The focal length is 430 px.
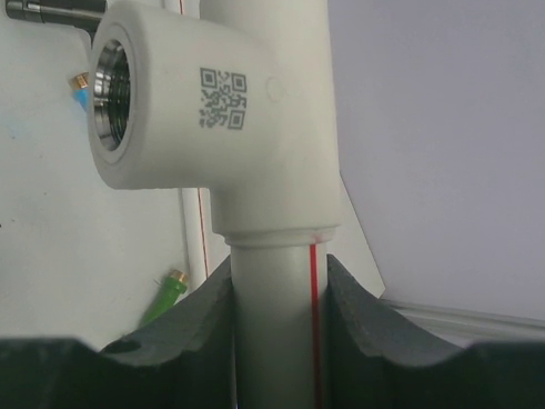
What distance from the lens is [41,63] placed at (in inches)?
16.98

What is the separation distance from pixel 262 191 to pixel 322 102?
2.8 centimetres

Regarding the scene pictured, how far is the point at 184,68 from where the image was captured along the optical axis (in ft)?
0.280

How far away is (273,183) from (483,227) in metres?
0.582

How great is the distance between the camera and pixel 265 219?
4.11 inches

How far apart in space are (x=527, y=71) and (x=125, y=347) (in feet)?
1.752

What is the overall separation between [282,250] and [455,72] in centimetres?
50.4

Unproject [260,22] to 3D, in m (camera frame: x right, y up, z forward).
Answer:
(-0.003, 0.043, 0.104)

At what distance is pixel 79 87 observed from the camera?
44.3 cm

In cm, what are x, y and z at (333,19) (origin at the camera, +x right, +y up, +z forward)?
(8.4, 25.4, 59.5)

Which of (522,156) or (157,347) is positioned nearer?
(157,347)

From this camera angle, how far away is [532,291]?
0.602 metres

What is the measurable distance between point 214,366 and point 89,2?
442mm

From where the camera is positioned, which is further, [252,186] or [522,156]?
[522,156]

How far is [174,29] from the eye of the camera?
86 millimetres

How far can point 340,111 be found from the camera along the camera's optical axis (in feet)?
2.175

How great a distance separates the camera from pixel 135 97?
8.3 centimetres

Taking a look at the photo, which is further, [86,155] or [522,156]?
[522,156]

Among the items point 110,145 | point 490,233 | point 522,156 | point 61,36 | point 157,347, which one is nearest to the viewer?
point 157,347

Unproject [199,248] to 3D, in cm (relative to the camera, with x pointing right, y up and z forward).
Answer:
(-8.7, -5.3, 51.9)

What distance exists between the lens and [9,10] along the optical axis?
0.404m

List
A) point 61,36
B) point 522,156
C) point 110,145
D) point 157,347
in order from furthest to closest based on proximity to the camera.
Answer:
1. point 522,156
2. point 61,36
3. point 110,145
4. point 157,347
